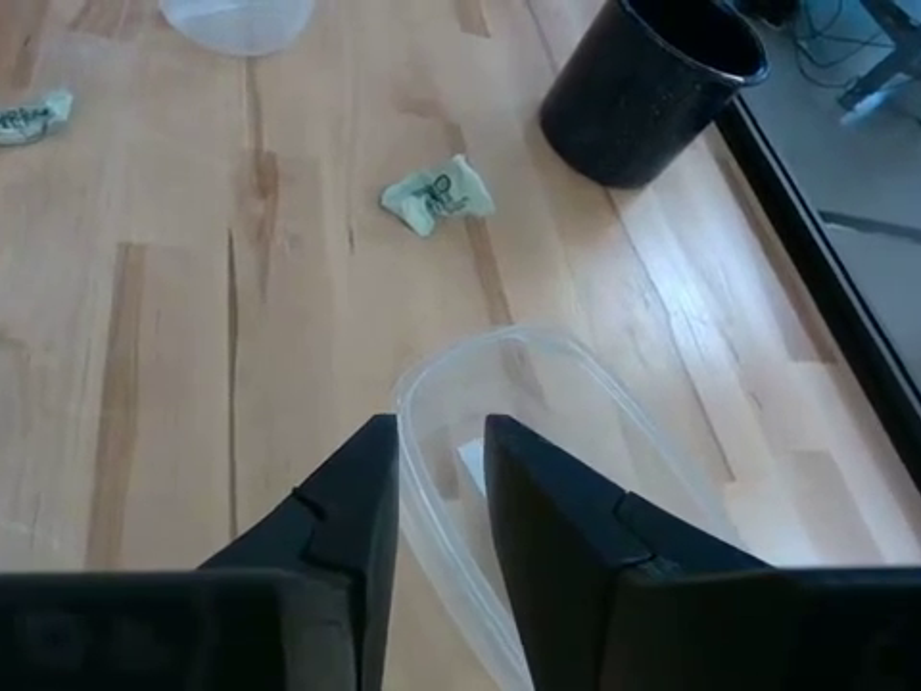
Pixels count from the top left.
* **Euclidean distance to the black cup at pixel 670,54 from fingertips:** 287 millimeters
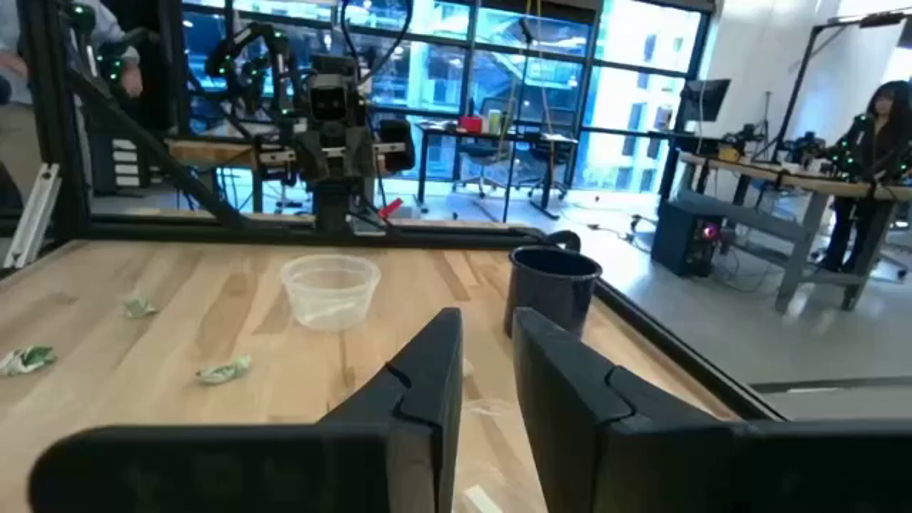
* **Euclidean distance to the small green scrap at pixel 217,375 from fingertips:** 364 millimeters
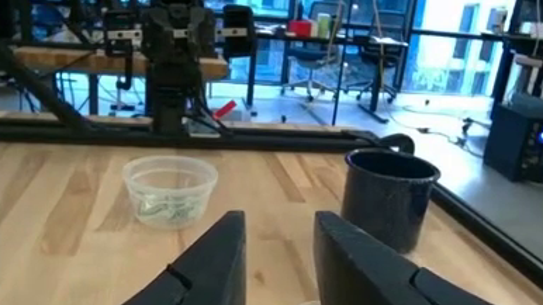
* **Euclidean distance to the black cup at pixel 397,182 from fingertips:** 372 millimeters
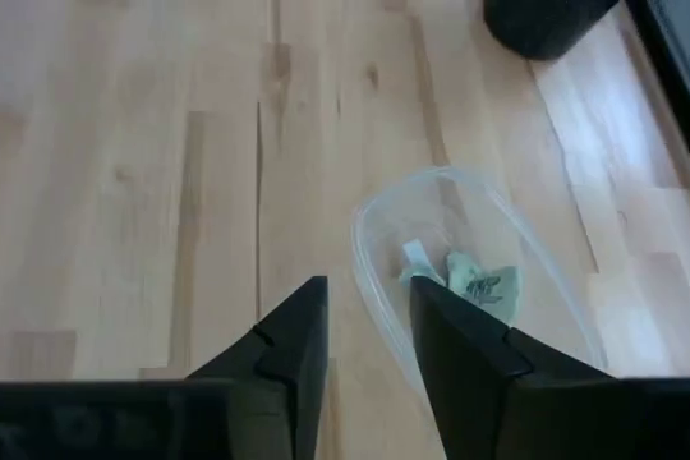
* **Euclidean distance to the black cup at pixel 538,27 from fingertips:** 314 millimeters
